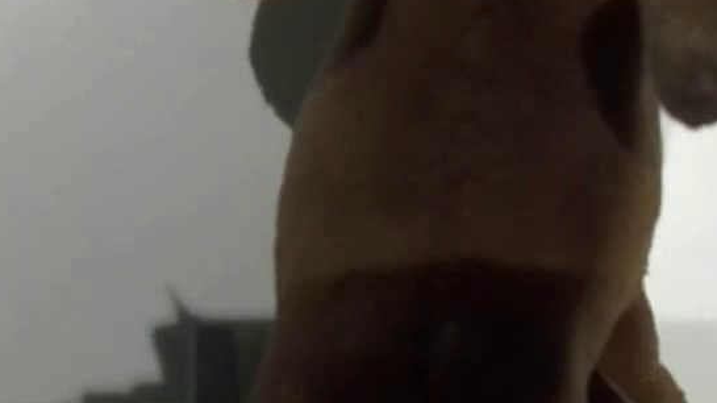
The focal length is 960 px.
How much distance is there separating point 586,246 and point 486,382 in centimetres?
2.0

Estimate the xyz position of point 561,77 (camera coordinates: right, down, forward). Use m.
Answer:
(0.023, -0.015, 0.120)

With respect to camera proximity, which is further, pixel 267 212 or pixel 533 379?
pixel 267 212

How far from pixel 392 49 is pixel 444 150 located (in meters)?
0.014

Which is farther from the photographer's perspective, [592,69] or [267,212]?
[267,212]

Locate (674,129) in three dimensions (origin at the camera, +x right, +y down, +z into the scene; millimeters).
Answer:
(61, -14, 205)

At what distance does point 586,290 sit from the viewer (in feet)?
0.397

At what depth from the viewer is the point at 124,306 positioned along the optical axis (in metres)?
0.188

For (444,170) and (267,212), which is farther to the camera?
(267,212)

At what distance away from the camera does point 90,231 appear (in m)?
0.185

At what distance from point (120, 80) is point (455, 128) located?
0.085 m

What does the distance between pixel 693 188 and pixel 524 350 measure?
0.333 ft

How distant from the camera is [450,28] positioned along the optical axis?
12.1 centimetres

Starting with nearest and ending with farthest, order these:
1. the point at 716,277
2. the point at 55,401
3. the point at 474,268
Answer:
the point at 474,268 → the point at 55,401 → the point at 716,277

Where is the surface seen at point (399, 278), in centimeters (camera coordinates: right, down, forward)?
(0.5, 0.9, 12.0)

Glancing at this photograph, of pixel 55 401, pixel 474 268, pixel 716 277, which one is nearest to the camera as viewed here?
pixel 474 268

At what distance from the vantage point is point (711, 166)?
20.8cm

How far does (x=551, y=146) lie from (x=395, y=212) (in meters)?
0.020

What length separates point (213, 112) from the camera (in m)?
0.187

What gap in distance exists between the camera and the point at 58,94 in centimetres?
18.0

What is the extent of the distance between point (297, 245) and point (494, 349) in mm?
27

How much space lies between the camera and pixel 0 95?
178 mm

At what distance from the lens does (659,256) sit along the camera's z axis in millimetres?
208
